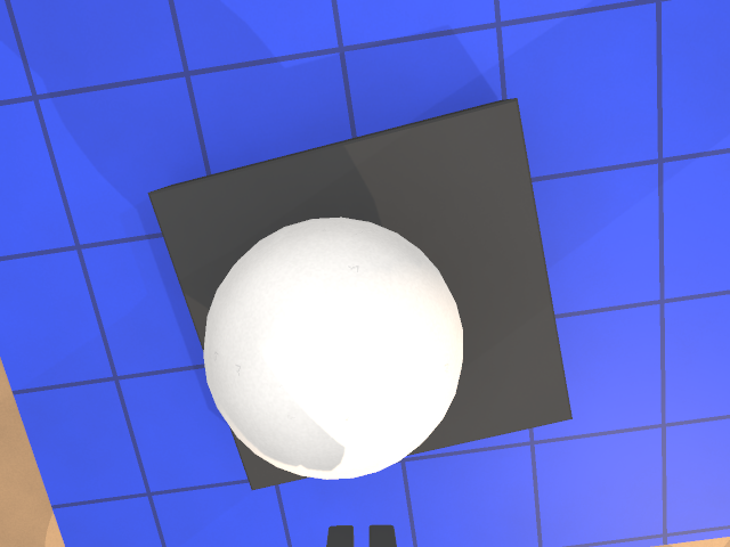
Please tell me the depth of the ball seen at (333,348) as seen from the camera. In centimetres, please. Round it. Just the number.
12

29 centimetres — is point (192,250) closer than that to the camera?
Yes

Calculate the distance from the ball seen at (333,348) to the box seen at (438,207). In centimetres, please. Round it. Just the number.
7

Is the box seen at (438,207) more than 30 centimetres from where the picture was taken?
No

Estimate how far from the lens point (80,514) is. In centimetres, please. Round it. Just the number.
23

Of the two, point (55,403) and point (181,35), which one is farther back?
point (55,403)

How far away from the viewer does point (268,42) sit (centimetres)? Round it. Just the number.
18

